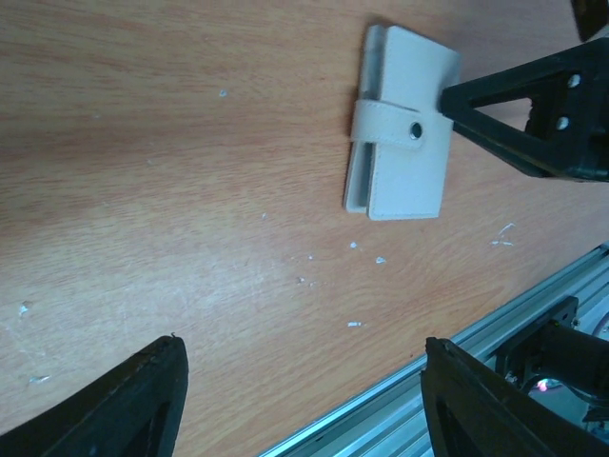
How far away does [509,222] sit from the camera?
0.354 metres

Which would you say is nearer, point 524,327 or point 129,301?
point 129,301

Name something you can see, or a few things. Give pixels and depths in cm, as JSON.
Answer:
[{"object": "pale beige card holder", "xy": [404, 125], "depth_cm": 21.1}, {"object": "metal rail", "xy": [495, 325], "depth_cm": 38.5}]

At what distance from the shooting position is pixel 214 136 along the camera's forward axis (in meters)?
0.165

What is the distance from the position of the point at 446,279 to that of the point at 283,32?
22.8 cm

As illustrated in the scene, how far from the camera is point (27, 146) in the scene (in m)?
0.126

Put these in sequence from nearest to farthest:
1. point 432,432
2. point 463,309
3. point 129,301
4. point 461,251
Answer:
point 432,432
point 129,301
point 461,251
point 463,309

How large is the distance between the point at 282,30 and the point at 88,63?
86 millimetres

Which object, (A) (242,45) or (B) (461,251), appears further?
(B) (461,251)

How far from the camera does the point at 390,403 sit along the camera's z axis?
0.978 ft

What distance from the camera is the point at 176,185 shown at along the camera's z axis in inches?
6.28

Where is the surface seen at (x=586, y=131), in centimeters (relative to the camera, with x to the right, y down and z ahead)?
(14.0, -4.6, 18.1)

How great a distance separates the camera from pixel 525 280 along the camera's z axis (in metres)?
0.405

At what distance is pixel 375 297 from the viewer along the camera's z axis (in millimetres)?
255

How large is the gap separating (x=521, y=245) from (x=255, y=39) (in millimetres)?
343

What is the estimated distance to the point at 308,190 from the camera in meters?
0.203

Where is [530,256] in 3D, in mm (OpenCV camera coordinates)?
(248, 33, 400)

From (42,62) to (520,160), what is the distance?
25.6 cm
